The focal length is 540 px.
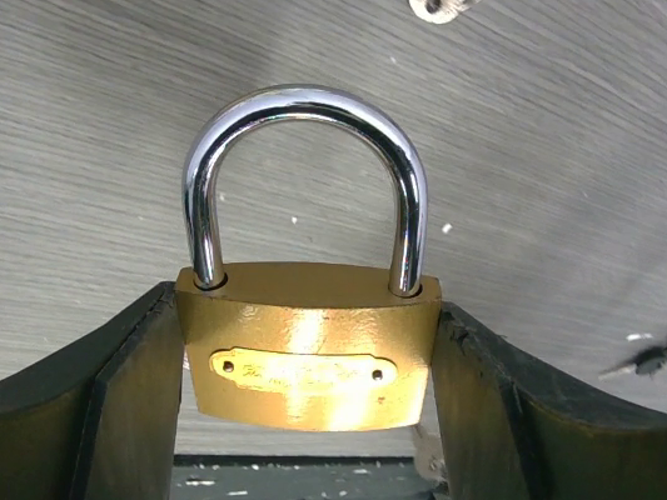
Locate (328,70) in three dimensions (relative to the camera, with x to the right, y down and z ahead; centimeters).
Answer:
(-0.2, -6.7, 20.0)

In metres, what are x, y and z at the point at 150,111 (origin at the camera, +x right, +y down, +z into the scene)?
(-0.064, -0.049, 0.188)

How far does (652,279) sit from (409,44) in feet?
0.867

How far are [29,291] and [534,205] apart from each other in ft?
0.791

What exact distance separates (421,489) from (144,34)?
0.410 meters

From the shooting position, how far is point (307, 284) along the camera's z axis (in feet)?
0.459

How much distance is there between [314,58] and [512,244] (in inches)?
6.28

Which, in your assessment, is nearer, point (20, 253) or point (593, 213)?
point (20, 253)

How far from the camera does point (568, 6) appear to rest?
215mm

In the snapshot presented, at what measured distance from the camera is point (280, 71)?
19.5cm

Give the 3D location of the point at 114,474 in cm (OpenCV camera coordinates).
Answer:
(-3.5, 3.6, 8.6)

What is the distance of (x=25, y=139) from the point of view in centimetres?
18.1

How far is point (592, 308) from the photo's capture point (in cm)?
36.2

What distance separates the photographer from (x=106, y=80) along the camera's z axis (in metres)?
0.177

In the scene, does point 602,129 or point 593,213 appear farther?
point 593,213

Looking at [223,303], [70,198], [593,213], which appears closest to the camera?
[223,303]

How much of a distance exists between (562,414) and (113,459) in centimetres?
6.8

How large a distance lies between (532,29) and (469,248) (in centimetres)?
11.3

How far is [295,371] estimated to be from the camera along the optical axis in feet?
0.465

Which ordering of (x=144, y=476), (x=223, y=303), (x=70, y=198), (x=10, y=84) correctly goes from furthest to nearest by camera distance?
(x=70, y=198) → (x=10, y=84) → (x=223, y=303) → (x=144, y=476)

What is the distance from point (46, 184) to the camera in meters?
0.193

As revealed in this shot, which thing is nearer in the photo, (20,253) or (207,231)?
(207,231)

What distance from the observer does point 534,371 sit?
93 millimetres
